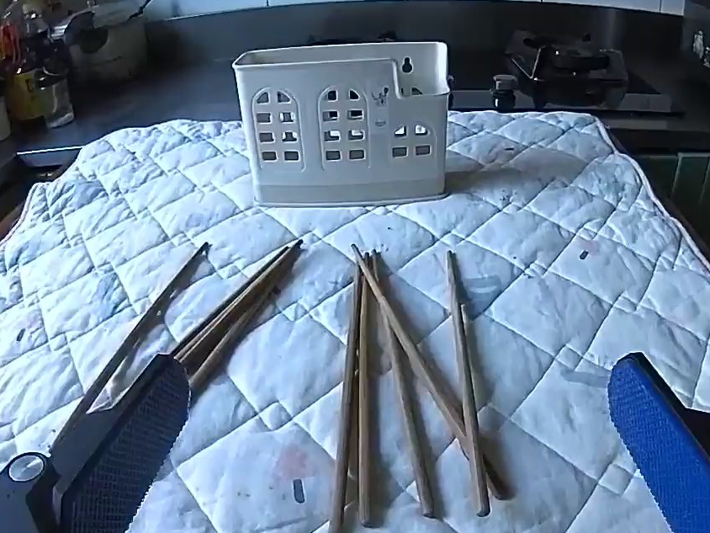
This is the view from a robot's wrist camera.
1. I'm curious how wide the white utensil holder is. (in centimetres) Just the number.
18.8
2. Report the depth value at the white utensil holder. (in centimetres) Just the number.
46.2
